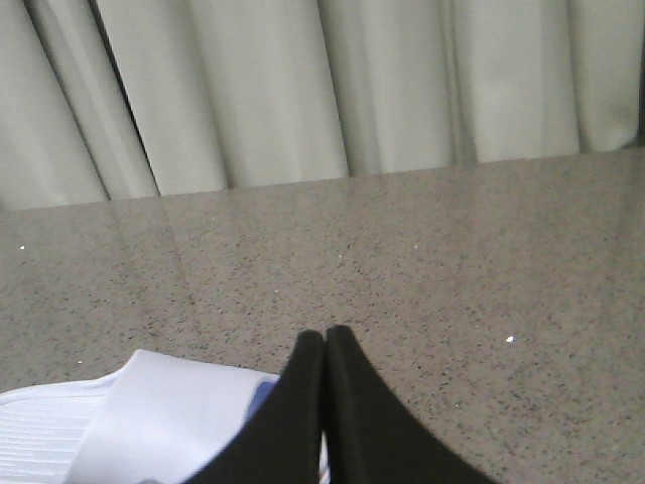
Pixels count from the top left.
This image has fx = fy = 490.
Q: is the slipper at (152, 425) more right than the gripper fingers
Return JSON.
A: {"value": false}
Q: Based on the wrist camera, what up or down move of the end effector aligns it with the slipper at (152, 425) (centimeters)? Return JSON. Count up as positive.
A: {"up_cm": -11.1}
